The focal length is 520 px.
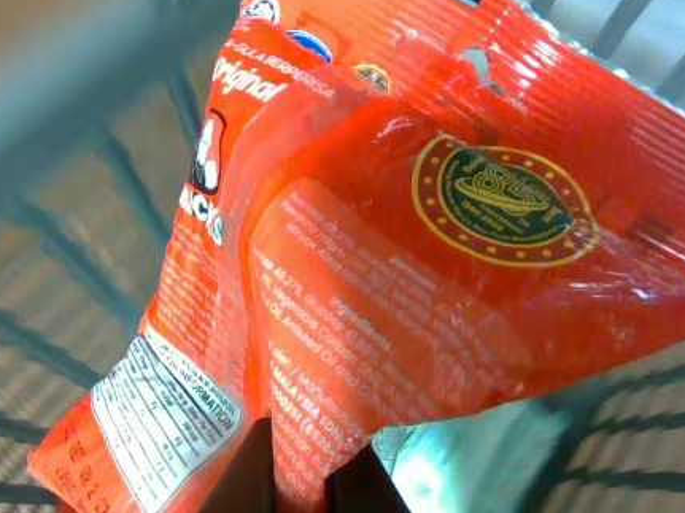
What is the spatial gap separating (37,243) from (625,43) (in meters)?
0.258

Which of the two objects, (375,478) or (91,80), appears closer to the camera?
(375,478)

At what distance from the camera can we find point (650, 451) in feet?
0.900

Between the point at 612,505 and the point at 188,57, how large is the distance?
28.9cm

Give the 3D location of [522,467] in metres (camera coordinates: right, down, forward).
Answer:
(0.107, 0.127, 0.316)

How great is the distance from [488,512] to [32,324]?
0.267 meters

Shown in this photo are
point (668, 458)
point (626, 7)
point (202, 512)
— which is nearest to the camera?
point (202, 512)

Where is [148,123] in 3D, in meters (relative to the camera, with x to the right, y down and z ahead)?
(-0.071, -0.049, 0.185)

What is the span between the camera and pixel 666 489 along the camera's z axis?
9.68 inches

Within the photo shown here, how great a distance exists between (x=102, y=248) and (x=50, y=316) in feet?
0.116

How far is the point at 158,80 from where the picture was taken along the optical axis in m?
0.176

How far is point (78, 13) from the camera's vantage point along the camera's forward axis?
145 millimetres

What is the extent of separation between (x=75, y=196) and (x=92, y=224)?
0.72 inches

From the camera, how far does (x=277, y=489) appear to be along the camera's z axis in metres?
0.075

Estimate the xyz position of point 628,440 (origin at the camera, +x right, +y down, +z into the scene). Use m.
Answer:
(0.159, 0.103, 0.299)

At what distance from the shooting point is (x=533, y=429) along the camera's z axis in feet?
1.064

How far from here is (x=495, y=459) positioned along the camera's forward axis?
12.45 inches

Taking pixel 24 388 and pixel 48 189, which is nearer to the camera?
pixel 48 189

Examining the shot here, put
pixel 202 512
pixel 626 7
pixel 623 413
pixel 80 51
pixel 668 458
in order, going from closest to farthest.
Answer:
pixel 202 512
pixel 80 51
pixel 626 7
pixel 668 458
pixel 623 413

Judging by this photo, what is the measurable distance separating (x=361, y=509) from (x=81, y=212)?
16.2cm

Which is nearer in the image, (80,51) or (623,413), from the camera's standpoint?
(80,51)

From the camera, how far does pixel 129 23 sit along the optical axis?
6.15 inches

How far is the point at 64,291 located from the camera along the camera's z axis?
19.9 centimetres
